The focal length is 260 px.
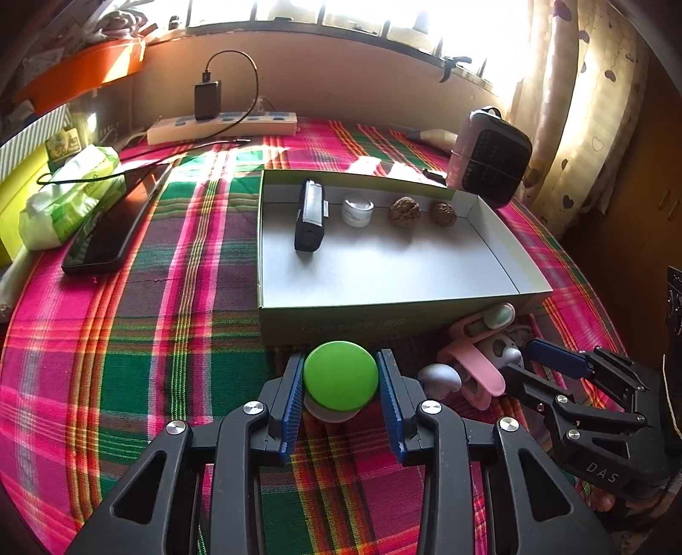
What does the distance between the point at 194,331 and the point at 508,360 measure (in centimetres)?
19.6

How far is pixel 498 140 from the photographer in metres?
0.252

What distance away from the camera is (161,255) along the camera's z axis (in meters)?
0.165

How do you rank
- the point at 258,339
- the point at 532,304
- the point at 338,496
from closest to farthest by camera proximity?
the point at 338,496
the point at 258,339
the point at 532,304

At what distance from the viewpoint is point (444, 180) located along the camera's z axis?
0.347 metres

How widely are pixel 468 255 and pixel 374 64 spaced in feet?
1.554

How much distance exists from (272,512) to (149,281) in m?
0.162

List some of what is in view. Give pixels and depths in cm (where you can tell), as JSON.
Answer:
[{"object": "small white jar", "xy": [357, 210], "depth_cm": 21.3}, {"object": "green lid", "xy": [340, 375], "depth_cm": 9.9}, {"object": "plaid cloth", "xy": [127, 363], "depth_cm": 11.1}, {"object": "tissue pack", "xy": [64, 200]}, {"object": "shallow cardboard box", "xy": [383, 316], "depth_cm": 13.9}, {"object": "power strip", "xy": [222, 125], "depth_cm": 31.2}]

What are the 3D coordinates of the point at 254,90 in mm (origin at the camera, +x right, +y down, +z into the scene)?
(-176, -404, 399)

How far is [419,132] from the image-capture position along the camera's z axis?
0.474 metres

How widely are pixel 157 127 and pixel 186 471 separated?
47.0 centimetres

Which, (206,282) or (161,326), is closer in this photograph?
(161,326)

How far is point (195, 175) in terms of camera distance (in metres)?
0.240

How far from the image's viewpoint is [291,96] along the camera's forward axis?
1.404 ft

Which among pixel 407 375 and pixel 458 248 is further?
pixel 458 248

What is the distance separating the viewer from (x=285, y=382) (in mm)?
92

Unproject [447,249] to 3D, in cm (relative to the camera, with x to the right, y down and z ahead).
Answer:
(10.2, -3.9, 23.4)

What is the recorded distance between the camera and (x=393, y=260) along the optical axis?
207mm
